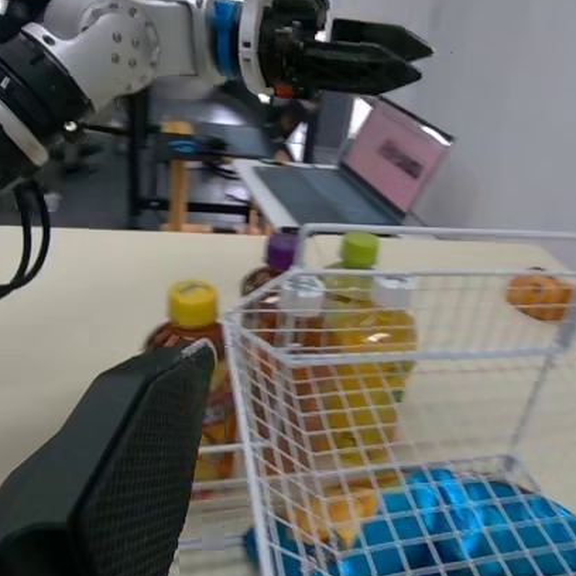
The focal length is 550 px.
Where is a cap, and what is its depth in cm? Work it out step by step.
Position in the image: (192, 298)
Opposite edges: (168, 304), (216, 304)
Apparent size = 216 - 168 = 48 px
Actual size: about 2.7 cm
Depth = focal length * actual size / apparent size = 550 * 2.7 / 48 = 30.9 cm
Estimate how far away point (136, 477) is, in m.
0.068
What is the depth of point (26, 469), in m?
0.061
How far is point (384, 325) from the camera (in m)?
0.373
